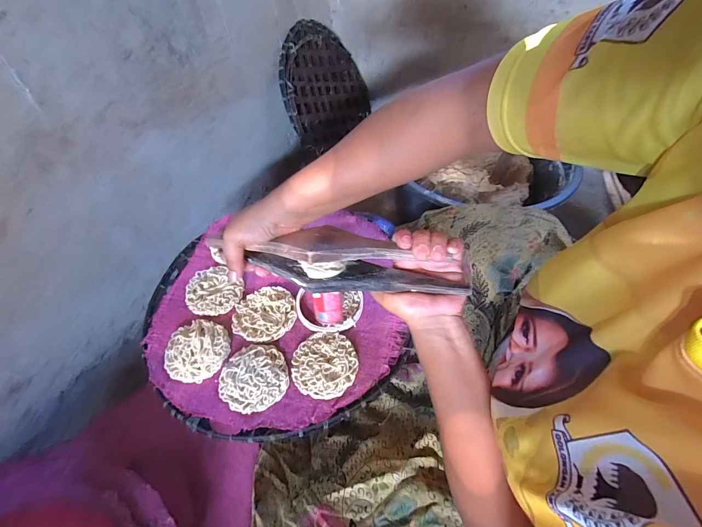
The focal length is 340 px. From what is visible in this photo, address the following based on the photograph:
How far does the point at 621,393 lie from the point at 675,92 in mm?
168

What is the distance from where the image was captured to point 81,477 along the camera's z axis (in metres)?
0.453

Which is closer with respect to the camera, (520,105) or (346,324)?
(520,105)

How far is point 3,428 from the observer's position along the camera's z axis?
1.555ft

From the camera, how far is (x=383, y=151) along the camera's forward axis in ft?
1.061

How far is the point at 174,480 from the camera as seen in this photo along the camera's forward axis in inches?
19.22

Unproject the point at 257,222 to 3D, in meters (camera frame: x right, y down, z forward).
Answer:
(-0.099, -0.043, 0.353)

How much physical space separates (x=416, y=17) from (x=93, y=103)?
0.757 meters

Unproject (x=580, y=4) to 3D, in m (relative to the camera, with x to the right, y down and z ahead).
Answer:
(0.510, -0.577, 0.749)

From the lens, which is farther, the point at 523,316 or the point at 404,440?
the point at 404,440

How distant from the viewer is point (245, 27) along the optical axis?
0.675 m

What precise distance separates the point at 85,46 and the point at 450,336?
57.4cm

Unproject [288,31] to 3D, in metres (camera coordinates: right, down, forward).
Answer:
(-0.144, -0.538, 0.780)

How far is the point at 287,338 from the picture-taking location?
418 mm

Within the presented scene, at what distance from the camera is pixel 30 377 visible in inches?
19.25

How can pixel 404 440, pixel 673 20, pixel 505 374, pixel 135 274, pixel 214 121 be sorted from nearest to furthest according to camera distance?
pixel 673 20 → pixel 505 374 → pixel 404 440 → pixel 135 274 → pixel 214 121

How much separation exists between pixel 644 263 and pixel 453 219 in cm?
36.8

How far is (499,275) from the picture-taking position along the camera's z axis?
478mm

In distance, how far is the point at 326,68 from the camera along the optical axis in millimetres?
888

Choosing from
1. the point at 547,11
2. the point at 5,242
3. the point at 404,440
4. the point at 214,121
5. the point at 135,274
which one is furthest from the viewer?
the point at 547,11

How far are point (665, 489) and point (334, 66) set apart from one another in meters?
1.009

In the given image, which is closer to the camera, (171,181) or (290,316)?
(290,316)

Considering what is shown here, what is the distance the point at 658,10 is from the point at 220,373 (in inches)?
18.35
